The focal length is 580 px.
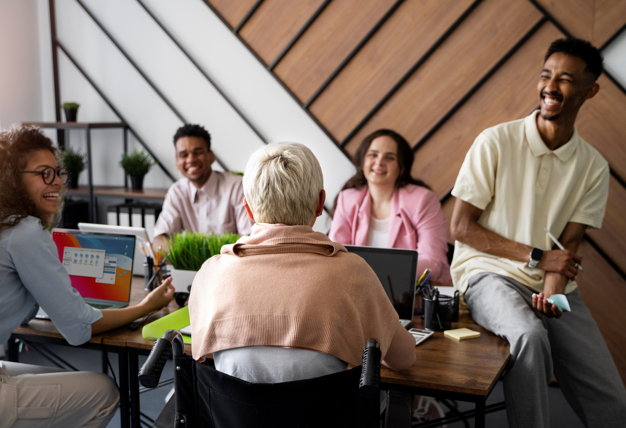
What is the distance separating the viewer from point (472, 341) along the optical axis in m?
1.80

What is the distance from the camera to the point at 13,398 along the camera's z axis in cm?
169

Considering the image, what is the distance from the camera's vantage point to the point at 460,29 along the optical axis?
10.6 ft

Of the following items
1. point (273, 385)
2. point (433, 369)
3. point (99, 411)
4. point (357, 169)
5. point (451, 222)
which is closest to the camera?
point (273, 385)

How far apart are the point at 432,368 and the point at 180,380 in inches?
26.2

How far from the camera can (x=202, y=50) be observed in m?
3.80

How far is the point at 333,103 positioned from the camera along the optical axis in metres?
3.54

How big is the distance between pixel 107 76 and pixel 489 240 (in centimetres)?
298

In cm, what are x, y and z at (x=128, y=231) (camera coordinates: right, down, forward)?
(-74, 7, 236)

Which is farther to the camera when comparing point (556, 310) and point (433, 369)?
point (556, 310)

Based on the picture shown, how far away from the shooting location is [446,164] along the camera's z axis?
3333mm

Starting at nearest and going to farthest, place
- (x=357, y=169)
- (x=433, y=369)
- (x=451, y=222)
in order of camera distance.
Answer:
1. (x=433, y=369)
2. (x=451, y=222)
3. (x=357, y=169)

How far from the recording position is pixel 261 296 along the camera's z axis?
1.21 m

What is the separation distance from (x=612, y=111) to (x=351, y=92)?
1.41m

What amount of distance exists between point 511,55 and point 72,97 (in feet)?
9.76

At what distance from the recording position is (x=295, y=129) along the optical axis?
3.65 meters

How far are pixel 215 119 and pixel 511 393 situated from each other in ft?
8.83

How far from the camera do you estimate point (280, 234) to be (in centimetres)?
128

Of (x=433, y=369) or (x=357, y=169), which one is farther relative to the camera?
(x=357, y=169)

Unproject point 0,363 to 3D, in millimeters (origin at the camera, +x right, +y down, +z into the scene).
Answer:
(-1046, 501, 1952)

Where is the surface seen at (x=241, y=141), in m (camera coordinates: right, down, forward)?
(-0.47, -0.47, 3.80)

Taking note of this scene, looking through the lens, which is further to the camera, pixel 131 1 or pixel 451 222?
pixel 131 1

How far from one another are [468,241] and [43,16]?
3482 mm
